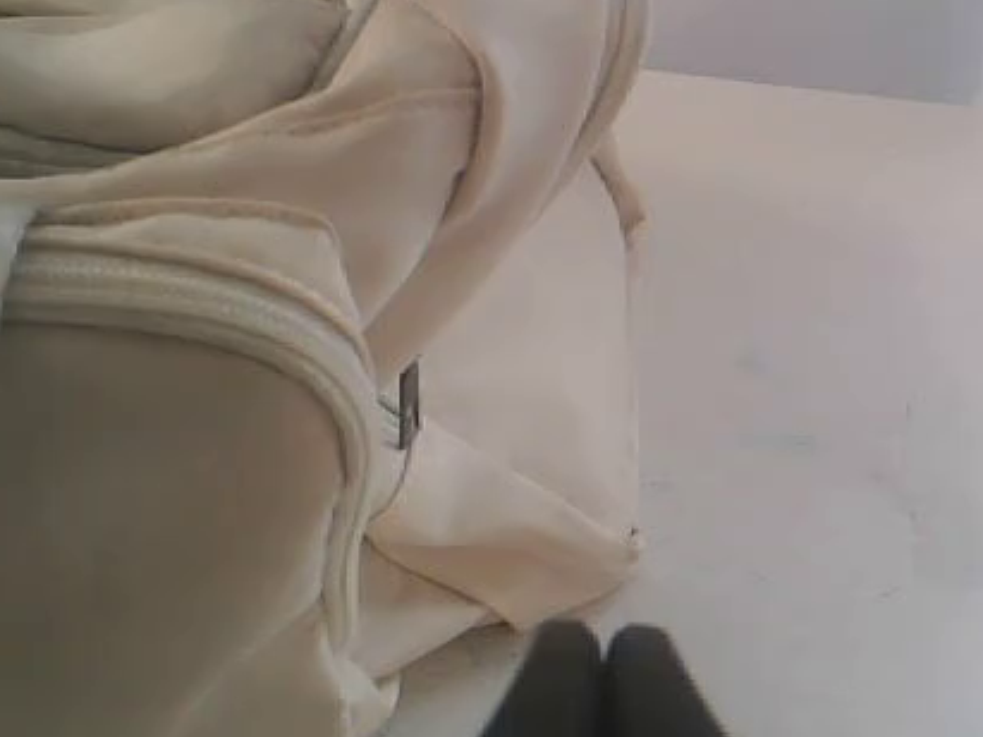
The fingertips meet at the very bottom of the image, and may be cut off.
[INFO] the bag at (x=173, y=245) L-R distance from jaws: 58 mm left.
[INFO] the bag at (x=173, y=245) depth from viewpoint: 166 mm.
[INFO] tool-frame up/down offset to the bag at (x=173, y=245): 34 mm up.
